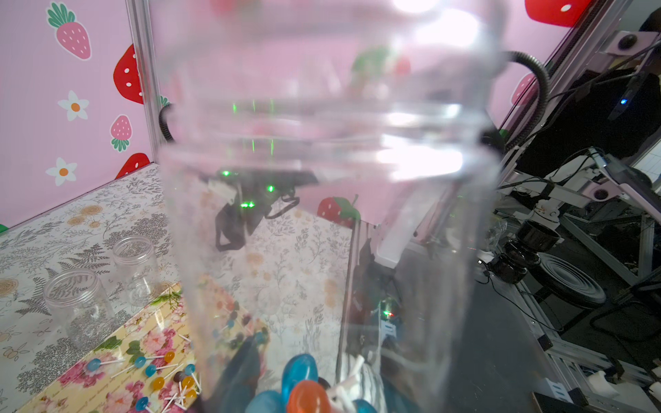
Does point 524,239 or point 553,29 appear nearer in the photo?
point 553,29

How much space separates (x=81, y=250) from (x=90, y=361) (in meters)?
0.25

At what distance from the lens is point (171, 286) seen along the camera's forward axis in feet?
1.51

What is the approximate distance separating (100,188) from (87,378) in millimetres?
492

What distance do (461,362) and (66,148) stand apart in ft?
3.25

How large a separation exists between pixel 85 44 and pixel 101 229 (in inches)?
15.61

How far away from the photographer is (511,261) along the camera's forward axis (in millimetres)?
704

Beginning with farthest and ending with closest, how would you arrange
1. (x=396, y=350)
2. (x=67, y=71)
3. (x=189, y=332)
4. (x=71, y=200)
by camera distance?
1. (x=71, y=200)
2. (x=67, y=71)
3. (x=396, y=350)
4. (x=189, y=332)

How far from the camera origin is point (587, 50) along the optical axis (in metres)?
0.46

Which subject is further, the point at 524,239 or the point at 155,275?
the point at 524,239

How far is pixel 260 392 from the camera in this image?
27.8 cm

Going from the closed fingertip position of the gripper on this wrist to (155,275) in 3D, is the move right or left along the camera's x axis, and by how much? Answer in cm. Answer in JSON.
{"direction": "left", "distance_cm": 34.2}

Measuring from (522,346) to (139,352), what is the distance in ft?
2.60

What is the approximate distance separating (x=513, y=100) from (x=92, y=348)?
955 millimetres

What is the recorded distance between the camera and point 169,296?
1.458ft

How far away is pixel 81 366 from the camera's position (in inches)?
13.08

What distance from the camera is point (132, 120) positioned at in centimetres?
67.6

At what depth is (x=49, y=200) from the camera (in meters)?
0.53

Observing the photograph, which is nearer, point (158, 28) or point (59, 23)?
point (59, 23)

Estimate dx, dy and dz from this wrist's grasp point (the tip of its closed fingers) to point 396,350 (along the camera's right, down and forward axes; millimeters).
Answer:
(147, 203, 362)

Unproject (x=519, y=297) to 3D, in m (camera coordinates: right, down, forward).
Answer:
(0.581, 0.229, 0.679)

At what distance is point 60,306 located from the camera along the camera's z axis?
38.7 cm

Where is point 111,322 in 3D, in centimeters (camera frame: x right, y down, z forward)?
(-35.9, 17.2, 39.1)

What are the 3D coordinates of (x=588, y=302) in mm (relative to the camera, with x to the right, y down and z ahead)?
(1217, 374, 1051)

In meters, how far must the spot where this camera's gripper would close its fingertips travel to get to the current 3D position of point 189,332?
0.41

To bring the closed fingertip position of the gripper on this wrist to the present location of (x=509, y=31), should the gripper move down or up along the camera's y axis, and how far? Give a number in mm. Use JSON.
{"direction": "up", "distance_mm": 406}

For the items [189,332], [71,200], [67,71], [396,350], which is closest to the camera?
[189,332]
